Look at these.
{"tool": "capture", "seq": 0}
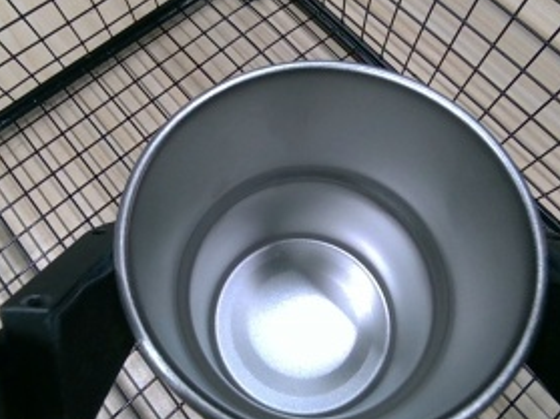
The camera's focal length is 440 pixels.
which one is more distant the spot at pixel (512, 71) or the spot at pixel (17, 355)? spot at pixel (512, 71)
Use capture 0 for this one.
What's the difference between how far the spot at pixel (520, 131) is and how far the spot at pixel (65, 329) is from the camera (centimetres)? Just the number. 12.9
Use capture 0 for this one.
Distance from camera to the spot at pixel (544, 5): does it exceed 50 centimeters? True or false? False.
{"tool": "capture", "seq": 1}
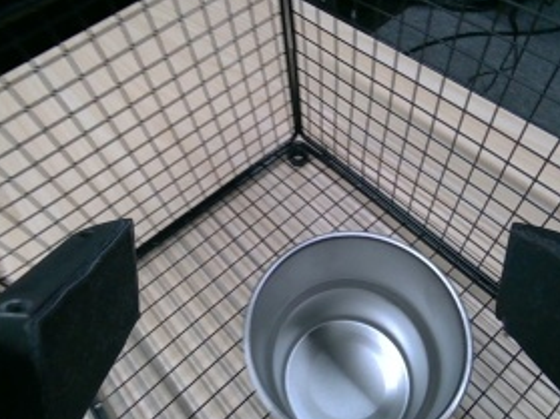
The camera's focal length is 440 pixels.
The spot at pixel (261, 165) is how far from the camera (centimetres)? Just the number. 30.4
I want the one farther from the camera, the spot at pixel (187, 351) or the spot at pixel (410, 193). spot at pixel (410, 193)
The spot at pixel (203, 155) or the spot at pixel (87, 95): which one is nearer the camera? spot at pixel (203, 155)
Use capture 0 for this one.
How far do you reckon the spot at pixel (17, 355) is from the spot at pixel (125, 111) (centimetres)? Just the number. 15.0
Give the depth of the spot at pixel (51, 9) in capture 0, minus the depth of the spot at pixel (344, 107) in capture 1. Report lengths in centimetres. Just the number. -12.2
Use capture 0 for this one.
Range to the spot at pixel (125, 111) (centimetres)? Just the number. 19.2
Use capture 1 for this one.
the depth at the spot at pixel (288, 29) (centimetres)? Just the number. 23.7
